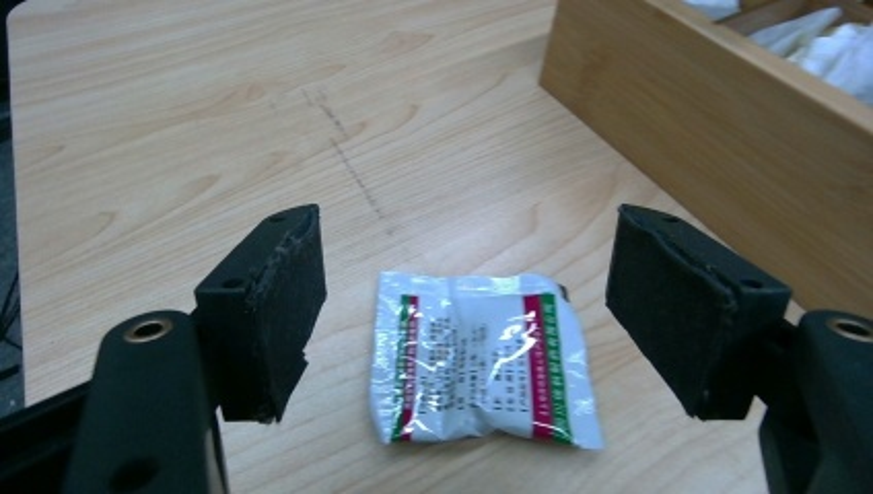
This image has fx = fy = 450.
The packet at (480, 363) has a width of 3.1 inches.
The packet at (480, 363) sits 6.3 inches from the camera.
